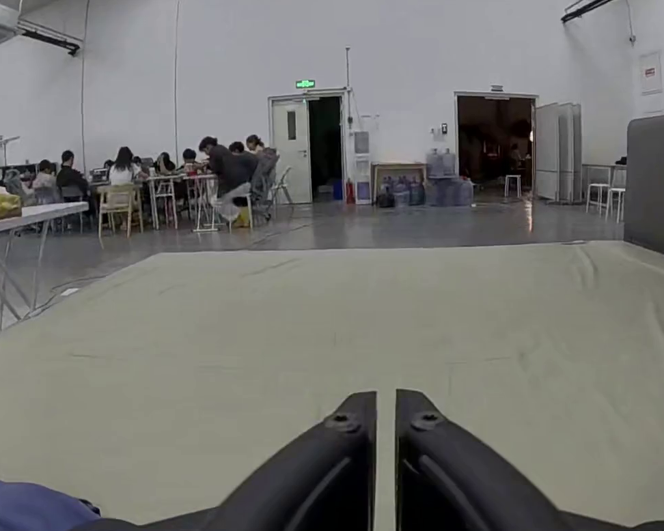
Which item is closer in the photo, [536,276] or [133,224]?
[536,276]

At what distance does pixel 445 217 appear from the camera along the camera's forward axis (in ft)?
17.806

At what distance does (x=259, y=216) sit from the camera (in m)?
5.783

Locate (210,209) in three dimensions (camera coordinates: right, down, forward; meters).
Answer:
(-1.729, -0.763, 5.304)

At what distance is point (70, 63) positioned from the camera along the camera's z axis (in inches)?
263.37

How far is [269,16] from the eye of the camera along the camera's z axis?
630.9 cm

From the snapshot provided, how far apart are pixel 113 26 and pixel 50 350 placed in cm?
875.7

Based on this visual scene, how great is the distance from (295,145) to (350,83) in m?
1.543

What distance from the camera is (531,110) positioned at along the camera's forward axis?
6435 mm

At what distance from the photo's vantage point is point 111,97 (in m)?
6.863

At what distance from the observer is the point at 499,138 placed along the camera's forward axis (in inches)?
273.54

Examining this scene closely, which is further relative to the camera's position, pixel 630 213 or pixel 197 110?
pixel 197 110

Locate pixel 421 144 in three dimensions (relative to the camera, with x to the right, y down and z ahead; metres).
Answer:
(1.615, -2.219, 6.749)

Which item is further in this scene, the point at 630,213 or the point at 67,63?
the point at 67,63

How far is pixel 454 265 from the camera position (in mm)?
1173

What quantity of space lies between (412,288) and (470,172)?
6.997 m

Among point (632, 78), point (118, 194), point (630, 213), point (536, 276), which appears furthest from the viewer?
point (632, 78)

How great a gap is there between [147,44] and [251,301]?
8006 millimetres

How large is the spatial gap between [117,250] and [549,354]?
443.5cm

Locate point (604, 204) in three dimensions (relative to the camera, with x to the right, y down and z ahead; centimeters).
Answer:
(462.7, -95.8, 546.8)

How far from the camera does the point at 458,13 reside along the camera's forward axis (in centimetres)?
601.9

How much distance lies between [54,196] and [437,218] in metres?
5.748

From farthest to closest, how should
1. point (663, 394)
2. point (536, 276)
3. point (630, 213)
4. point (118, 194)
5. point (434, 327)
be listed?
point (118, 194) > point (630, 213) > point (536, 276) > point (434, 327) > point (663, 394)
